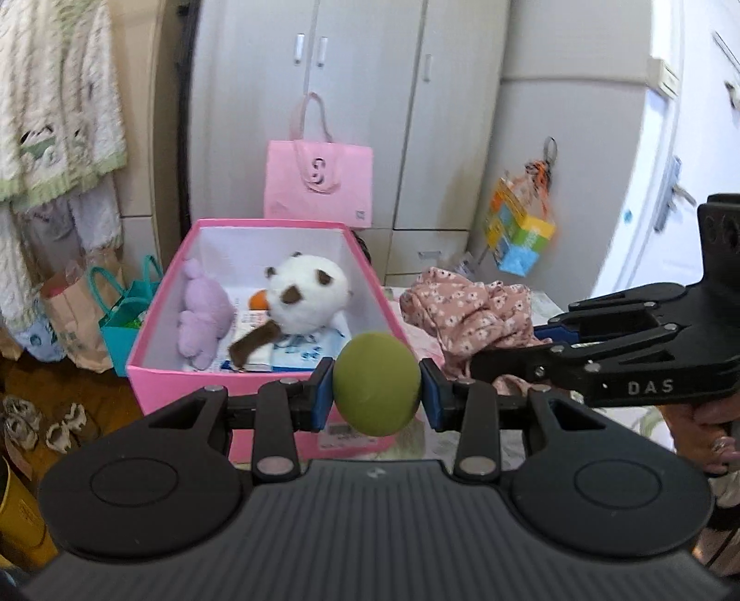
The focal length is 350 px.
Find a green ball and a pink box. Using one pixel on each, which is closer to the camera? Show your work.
Green ball: at (376, 372), depth ~ 12.7 cm
Pink box: at (235, 251), depth ~ 44.4 cm
Comparison: 12.7 < 44.4
Answer: green ball
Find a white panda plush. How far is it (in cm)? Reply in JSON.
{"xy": [306, 291], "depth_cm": 31.4}
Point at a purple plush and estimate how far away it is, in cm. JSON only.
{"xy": [206, 318], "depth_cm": 33.2}
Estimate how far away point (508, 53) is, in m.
1.05
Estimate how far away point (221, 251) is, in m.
0.44
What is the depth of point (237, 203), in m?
1.02
